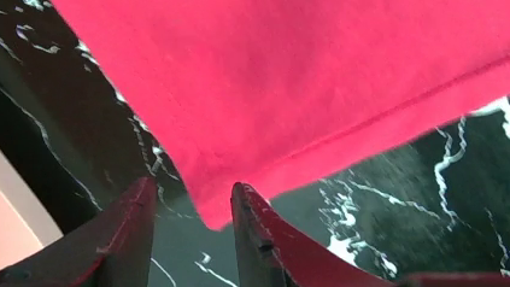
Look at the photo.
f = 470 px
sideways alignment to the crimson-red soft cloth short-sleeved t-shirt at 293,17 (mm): right by 36
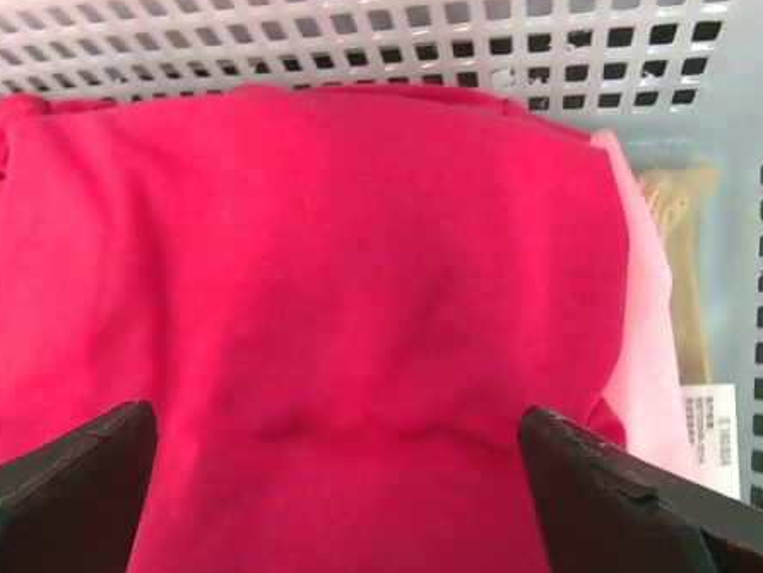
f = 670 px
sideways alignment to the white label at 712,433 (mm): right by 97
